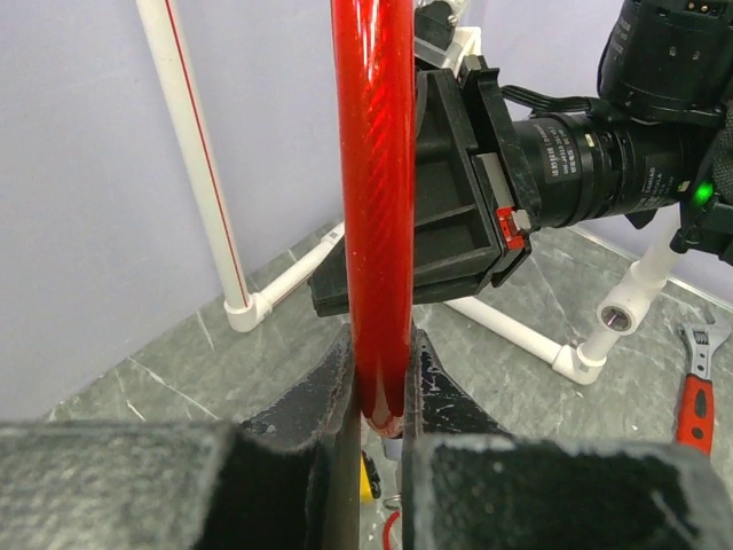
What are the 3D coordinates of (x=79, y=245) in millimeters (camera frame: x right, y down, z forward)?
(-271, -28, 493)

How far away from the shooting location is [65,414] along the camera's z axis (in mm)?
549

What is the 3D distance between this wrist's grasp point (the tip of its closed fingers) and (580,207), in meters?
0.142

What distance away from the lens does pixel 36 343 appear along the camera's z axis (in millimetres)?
509

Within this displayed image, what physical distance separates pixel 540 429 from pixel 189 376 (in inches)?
15.59

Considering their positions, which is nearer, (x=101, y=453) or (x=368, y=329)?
(x=101, y=453)

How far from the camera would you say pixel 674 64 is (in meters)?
0.201

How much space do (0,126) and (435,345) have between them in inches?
18.13

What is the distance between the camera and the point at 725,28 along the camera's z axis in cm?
18.7

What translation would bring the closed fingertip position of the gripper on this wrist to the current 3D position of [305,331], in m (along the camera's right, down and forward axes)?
(-0.081, 0.052, 0.470)

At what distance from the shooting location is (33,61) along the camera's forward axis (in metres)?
0.393

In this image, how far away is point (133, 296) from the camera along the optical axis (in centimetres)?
56.5

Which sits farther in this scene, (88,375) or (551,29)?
(551,29)

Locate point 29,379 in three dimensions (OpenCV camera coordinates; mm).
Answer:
(-335, 105, 521)

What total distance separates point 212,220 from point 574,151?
0.353 meters

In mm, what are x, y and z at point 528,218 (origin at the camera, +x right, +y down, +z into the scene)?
(69, -24, 203)

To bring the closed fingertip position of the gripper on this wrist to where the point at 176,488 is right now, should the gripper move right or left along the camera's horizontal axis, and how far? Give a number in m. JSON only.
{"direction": "left", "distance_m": 0.020}

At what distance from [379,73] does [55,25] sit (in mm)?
420

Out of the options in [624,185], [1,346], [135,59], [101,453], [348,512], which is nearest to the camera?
[101,453]

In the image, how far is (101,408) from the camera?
55.3cm

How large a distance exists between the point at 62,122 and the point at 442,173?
1.171ft

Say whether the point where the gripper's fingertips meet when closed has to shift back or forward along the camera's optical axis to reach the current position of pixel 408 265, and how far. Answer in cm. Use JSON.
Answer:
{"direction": "back", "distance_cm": 5.2}

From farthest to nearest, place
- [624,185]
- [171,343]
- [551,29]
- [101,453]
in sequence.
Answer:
[551,29], [171,343], [624,185], [101,453]

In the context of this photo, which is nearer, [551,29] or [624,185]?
[624,185]

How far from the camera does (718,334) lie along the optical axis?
0.594 meters

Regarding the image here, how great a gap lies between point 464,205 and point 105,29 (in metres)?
0.361

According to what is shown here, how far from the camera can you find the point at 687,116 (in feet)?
0.702
